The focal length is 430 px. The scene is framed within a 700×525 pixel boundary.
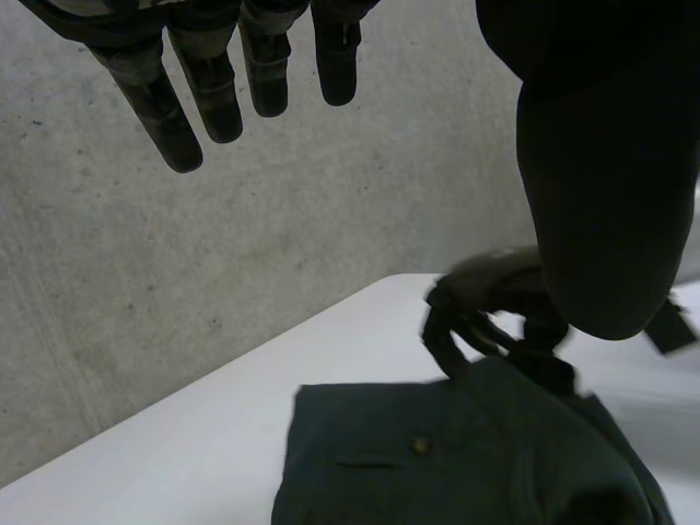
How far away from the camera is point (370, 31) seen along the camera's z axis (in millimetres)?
987

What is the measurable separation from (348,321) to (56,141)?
1.695ft

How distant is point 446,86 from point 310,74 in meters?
0.49

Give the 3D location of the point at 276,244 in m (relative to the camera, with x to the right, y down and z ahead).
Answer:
(-0.141, -0.041, 0.809)

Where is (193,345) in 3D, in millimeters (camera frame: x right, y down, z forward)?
(-258, 129, 700)

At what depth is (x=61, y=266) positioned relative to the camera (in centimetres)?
57.8

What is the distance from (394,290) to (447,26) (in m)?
0.81

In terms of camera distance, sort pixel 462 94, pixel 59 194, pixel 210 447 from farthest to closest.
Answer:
pixel 462 94, pixel 59 194, pixel 210 447

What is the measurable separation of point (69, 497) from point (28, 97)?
1.621 ft

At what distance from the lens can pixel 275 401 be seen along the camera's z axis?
1.811 feet

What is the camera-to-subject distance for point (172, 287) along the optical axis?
67.9 cm

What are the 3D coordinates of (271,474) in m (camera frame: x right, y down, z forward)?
(-0.076, 0.200, 0.411)

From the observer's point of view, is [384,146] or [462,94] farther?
[462,94]

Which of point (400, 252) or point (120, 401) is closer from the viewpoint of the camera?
point (120, 401)

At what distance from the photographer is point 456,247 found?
3.987 feet

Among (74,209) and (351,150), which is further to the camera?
(351,150)

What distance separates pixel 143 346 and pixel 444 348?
1.584ft

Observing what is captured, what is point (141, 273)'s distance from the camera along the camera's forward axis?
0.65 m

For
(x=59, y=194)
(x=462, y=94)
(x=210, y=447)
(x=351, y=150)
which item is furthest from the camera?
(x=462, y=94)

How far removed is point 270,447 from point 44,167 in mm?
470

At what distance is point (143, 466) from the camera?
1.589 ft

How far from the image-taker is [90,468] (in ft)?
1.68

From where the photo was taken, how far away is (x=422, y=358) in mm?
558
